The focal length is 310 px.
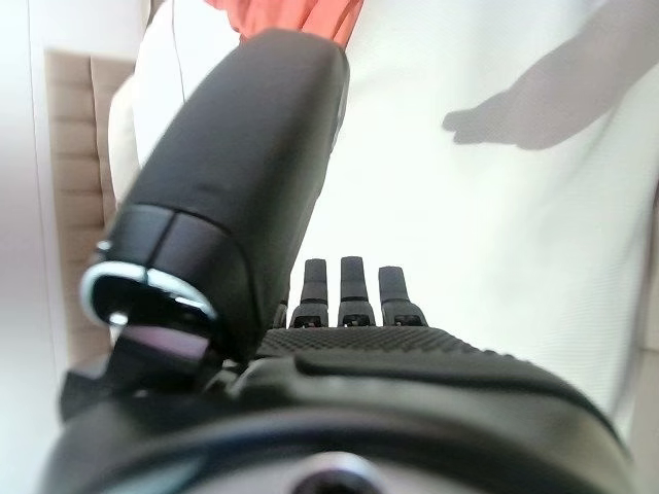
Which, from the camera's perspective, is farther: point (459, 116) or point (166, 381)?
point (459, 116)

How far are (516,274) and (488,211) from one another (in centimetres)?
6.3

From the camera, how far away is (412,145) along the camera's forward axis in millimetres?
333

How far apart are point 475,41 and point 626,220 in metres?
0.214

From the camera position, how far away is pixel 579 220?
0.277 m

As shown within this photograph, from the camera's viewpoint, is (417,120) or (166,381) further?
(417,120)

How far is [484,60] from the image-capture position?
295 mm

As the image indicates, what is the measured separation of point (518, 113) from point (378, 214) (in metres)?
0.157

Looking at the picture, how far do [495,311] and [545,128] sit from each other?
0.562 feet

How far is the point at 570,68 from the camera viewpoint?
272 millimetres

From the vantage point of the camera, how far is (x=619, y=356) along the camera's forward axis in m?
0.293

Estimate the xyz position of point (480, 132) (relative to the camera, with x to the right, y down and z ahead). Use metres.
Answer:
(0.166, -0.107, 0.297)

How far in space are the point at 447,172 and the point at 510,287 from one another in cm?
12.4

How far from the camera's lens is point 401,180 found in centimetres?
34.2

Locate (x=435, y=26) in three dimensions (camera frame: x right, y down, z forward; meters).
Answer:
(0.131, -0.221, 0.316)

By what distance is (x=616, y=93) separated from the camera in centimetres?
26.9

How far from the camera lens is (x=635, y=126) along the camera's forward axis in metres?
0.272

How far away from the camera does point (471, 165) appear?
0.988ft

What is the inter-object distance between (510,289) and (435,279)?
6.5 cm

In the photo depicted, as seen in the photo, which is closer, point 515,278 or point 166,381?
point 166,381

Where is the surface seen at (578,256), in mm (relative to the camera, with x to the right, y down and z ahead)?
(245, 10, 280)
